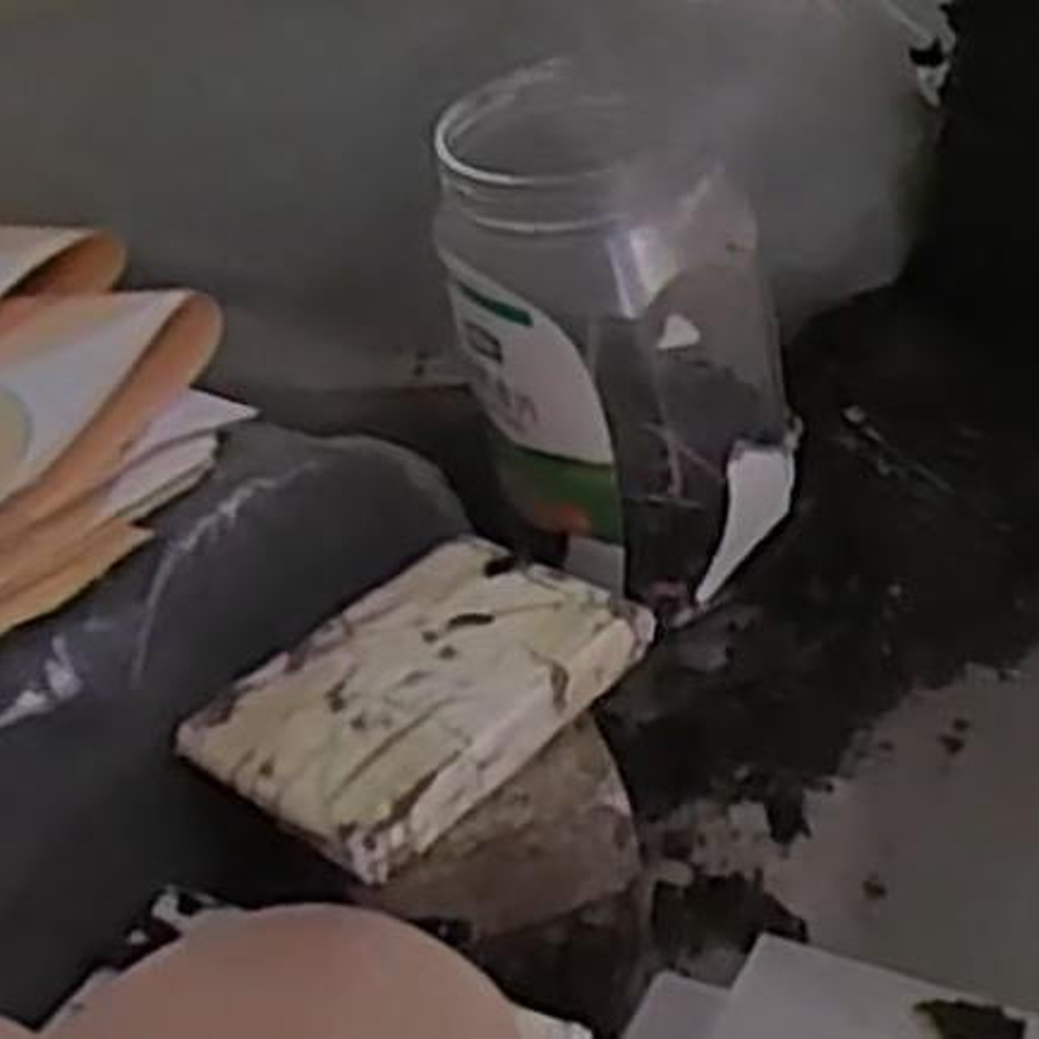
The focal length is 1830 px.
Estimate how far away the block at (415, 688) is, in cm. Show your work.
Opposite edges: (284, 828), (577, 577)
Real size ~ 14.0 cm
Size in the image = sqrt((577 - 284)**2 + (828 - 577)**2) = 386 px
Distance = focal length * real size / size in the image = 1830 * 14.0 / 386 = 66.4 cm
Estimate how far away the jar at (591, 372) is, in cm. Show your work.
Opposite edges: (554, 61), (688, 616)
Real size ~ 23.5 cm
Size in the image = sqrt((688 - 554)**2 + (616 - 61)**2) = 571 px
Distance = focal length * real size / size in the image = 1830 * 23.5 / 571 = 75.3 cm
